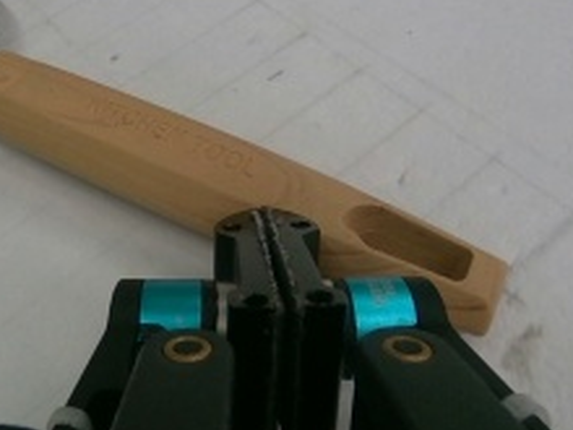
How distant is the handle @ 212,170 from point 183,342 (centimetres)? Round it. It comes to 4 cm.
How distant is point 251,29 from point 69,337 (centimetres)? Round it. It comes to 9 cm.
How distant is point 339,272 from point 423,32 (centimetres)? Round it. It comes to 8 cm.
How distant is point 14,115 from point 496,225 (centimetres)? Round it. It comes to 11 cm.
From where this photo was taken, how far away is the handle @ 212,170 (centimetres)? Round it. Around 10 cm.
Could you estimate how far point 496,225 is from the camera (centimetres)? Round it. Approximately 12 cm.
